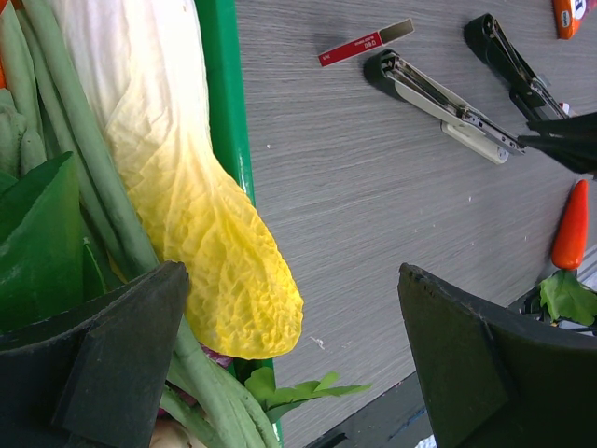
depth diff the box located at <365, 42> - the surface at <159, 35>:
100 millimetres
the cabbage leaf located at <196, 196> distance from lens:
168 millimetres
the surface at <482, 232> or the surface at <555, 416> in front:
The surface at <555, 416>
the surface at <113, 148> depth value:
162 millimetres
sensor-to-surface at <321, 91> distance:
318 millimetres
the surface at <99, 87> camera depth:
159 millimetres
